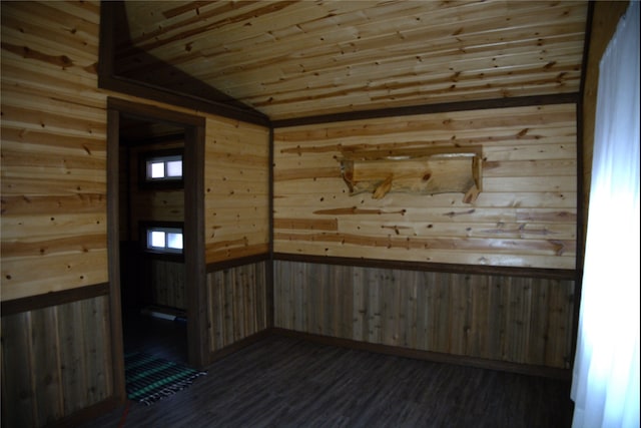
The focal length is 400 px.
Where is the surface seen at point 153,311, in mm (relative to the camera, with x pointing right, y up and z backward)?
(-2150, -1253, -5199)

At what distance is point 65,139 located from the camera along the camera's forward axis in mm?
2545

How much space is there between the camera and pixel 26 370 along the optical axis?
7.82 feet

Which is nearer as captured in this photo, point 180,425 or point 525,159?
point 180,425

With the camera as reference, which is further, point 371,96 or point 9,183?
point 371,96

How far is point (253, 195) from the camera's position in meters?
4.23

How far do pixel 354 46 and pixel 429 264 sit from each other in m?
2.03

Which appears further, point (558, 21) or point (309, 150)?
point (309, 150)

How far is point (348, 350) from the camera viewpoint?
4070 millimetres

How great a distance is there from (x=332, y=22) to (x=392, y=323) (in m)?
2.73

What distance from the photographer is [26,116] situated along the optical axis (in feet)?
7.73

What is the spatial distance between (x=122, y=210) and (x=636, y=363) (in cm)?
551

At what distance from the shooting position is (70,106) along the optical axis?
2.56m

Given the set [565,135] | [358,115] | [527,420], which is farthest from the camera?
[358,115]

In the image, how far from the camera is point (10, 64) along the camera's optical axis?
2.28m

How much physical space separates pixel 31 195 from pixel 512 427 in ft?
11.0

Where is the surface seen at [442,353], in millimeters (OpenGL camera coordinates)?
(1132, -1295, -3752)

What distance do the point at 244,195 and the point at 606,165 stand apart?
3053mm

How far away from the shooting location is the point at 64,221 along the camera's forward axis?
101 inches

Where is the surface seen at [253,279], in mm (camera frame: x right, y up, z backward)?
(-704, -688, -4262)

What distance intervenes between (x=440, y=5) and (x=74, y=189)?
2636 mm

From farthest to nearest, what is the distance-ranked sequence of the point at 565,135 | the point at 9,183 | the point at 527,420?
the point at 565,135
the point at 527,420
the point at 9,183

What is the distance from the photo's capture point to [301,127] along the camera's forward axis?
433 centimetres
